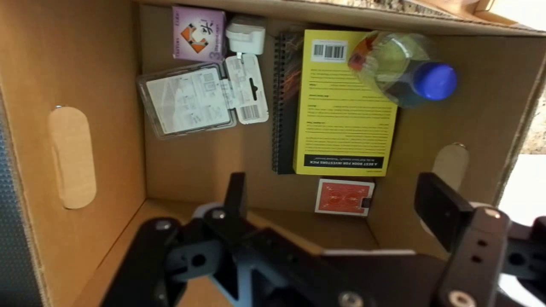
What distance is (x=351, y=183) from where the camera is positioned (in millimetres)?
514

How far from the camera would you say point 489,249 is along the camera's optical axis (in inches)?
3.52

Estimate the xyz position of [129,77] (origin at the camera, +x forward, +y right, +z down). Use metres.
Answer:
(0.426, -0.198, -0.104)

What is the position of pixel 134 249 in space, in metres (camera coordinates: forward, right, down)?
(0.095, -0.043, 0.029)

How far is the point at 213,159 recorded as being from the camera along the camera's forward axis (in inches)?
20.17

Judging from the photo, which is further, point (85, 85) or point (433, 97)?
point (85, 85)

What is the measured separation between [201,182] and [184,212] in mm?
57

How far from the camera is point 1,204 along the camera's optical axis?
146.1cm

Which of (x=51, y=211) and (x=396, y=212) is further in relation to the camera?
(x=396, y=212)

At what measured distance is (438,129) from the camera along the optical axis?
351 millimetres

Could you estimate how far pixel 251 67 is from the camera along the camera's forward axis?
0.436 metres

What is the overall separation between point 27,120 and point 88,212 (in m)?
0.140

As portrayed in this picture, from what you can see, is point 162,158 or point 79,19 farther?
point 162,158

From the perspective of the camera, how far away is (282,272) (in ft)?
0.264

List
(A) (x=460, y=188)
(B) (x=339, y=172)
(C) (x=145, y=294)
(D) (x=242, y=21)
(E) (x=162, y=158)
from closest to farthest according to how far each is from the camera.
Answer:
(C) (x=145, y=294) < (A) (x=460, y=188) < (D) (x=242, y=21) < (B) (x=339, y=172) < (E) (x=162, y=158)

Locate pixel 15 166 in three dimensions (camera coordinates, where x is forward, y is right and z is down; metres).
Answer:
(0.238, -0.197, 0.010)

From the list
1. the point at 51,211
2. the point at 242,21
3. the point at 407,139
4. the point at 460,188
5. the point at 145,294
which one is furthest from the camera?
the point at 407,139

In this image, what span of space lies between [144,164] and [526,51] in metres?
0.497

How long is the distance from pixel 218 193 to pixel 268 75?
217 millimetres

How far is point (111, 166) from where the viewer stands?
1.288 feet

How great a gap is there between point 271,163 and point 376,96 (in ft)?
0.631

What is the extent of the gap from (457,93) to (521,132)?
0.090 m

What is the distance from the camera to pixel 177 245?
10.3 centimetres
